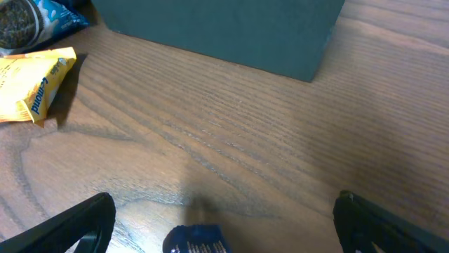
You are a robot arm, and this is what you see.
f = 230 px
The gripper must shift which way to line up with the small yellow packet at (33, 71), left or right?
For the small yellow packet at (33, 71), it's left.
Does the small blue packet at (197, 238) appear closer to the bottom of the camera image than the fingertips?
Yes.
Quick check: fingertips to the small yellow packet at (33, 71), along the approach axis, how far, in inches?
4.1 in more.
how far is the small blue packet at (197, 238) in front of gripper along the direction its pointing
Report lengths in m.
The small blue packet at (197, 238) is 0.011 m ahead.
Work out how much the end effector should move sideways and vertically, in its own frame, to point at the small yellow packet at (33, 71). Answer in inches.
The sideways and vertical offset from the gripper's axis to the small yellow packet at (33, 71) is 5.8 in left and 1.4 in up.
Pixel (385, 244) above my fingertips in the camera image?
No.
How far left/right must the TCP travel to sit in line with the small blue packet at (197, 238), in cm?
Looks like 1.3 cm left.
